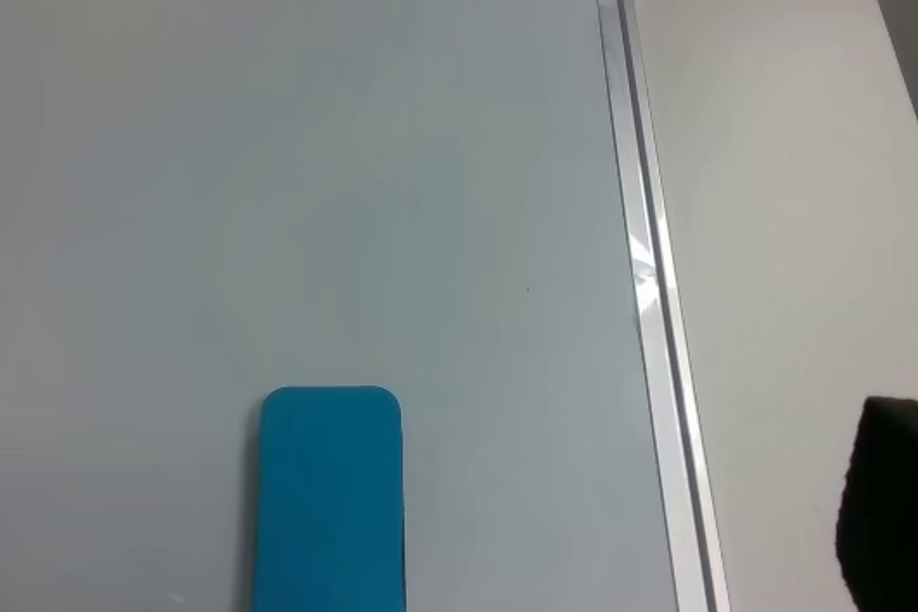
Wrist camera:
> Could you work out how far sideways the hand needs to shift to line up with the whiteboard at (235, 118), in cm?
left: 6.4
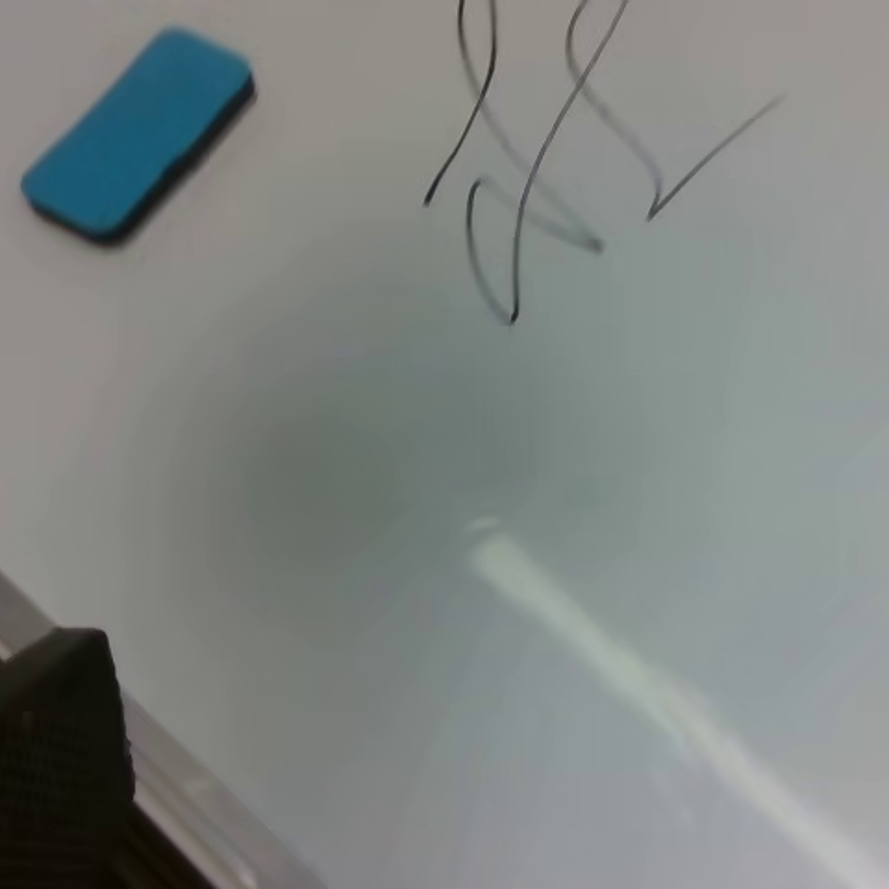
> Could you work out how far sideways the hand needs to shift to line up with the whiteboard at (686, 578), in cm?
right: 5.4
